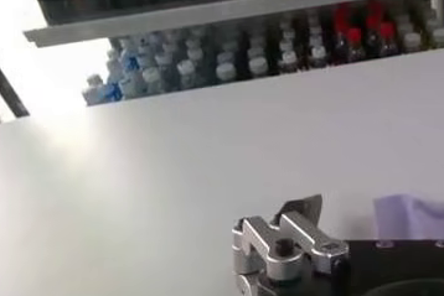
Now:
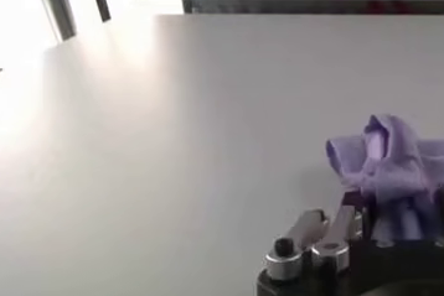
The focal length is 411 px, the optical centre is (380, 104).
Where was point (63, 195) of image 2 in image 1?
out of view
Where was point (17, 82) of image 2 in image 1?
out of view
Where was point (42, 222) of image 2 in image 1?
out of view
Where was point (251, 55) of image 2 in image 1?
[211, 189]
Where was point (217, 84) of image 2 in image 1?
[162, 293]
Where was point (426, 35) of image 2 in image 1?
out of view
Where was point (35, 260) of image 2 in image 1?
out of view
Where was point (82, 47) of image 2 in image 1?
out of view
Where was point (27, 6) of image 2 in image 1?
out of view
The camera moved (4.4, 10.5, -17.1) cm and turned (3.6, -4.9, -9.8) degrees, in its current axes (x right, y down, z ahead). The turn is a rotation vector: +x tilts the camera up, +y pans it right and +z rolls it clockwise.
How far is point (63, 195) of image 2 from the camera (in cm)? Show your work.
Match in image 1: out of view, so can't triangulate
Depth ≈ 24.4 cm
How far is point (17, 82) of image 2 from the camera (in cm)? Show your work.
Match in image 1: out of view, so can't triangulate
Depth ≈ 37.2 cm
